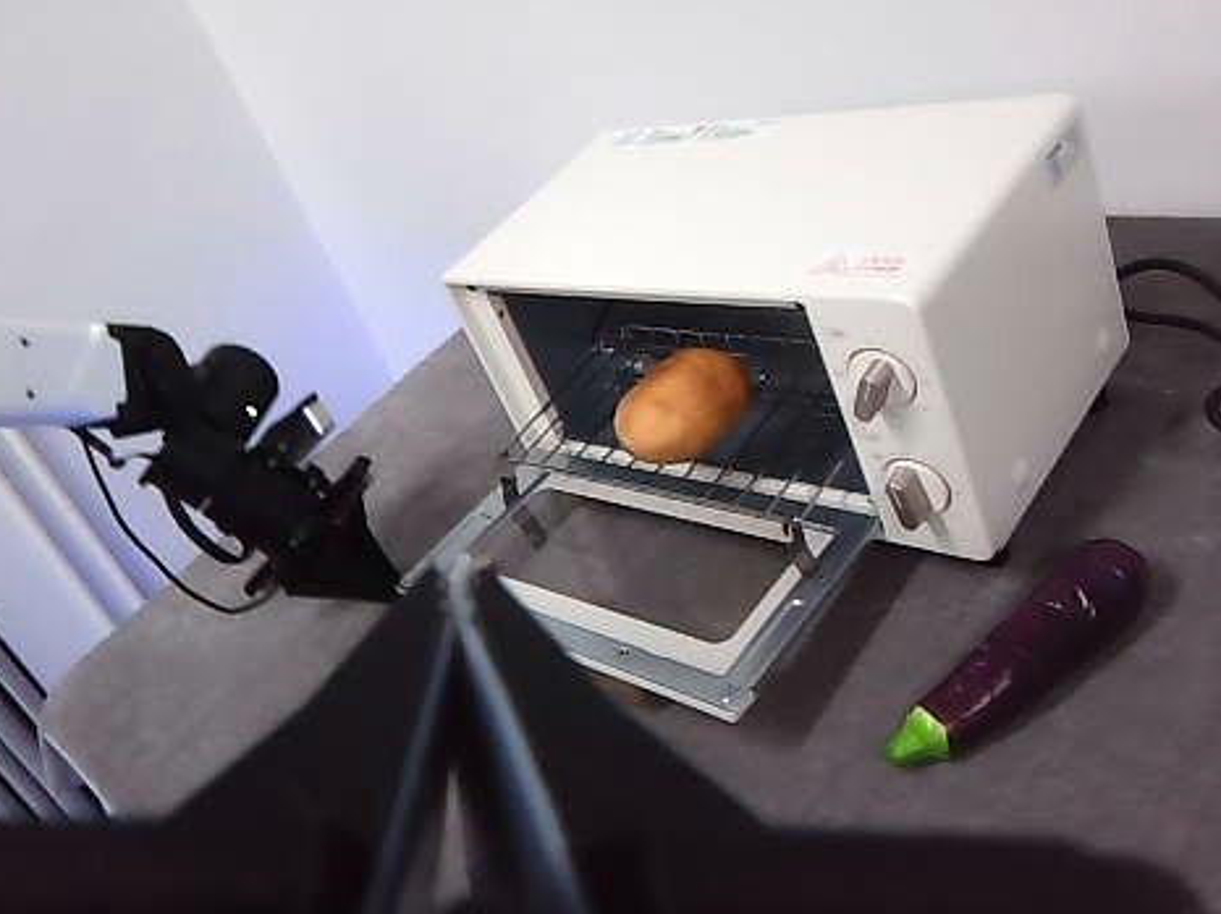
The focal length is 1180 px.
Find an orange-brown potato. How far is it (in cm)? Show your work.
Location: (687, 402)
Edge pixels: (633, 455), (731, 356)
Apparent size = sqrt((731 - 633)^2 + (455 - 356)^2) = 139 px
Actual size: about 8.5 cm
Depth = focal length * actual size / apparent size = 1180 * 8.5 / 139 = 72.2 cm
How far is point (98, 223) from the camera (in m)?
1.629
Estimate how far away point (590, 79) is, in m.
1.215
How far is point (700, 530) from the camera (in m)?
0.813
